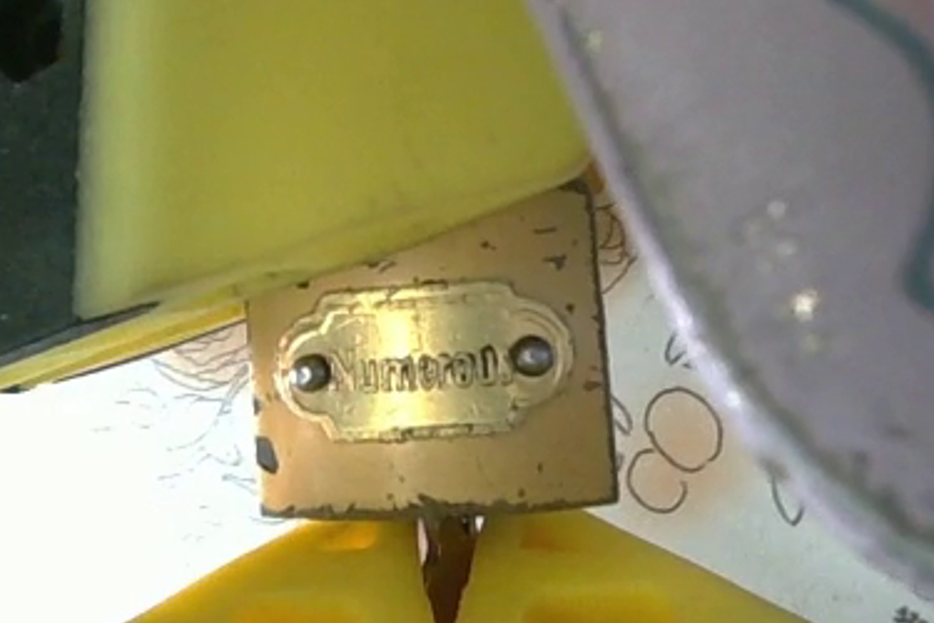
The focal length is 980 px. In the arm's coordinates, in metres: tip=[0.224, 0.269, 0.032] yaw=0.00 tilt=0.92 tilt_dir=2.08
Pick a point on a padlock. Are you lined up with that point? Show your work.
Padlock: at (429, 380)
Spot straight below the gripper: (448, 544)
Error right in the image ~ 0.011 m
Error up in the image ~ 0.013 m
Image right, in the arm's axes = (cos(yaw), sin(yaw)) = (cos(0.00), sin(0.00)) = (1.000, 0.000)
Image up, in the arm's axes = (-sin(yaw), cos(yaw)) = (0.000, 1.000)
Move = error right * image right + error up * image up = 0.011 * (1.000, 0.000) + 0.013 * (0.000, 1.000) = (0.011, 0.013) m
Target = tip + move = (0.224, 0.269) + (0.011, 0.013) = (0.235, 0.282) m
Distance to move = sqrt(0.011**2 + 0.013**2) = 0.017 m
Lined up (within 0.02 m)? 0.017 < 0.02, so yes
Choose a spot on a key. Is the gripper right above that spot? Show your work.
Key: at (434, 537)
Spot straight below the gripper: (448, 544)
Error right in the image ~ 0.007 m
Error up in the image ~ 0.001 m
Image right, in the arm's axes = (cos(yaw), sin(yaw)) = (cos(0.00), sin(0.00)) = (1.000, 0.000)
Image up, in the arm's axes = (-sin(yaw), cos(yaw)) = (0.000, 1.000)
Move = error right * image right + error up * image up = 0.007 * (1.000, 0.000) + 0.001 * (0.000, 1.000) = (0.007, 0.001) m
Target = tip + move = (0.224, 0.269) + (0.007, 0.001) = (0.231, 0.270) m
Distance to move = sqrt(0.007**2 + 0.001**2) = 0.007 m
Lined up (within 0.02 m)? 0.007 < 0.02, so yes
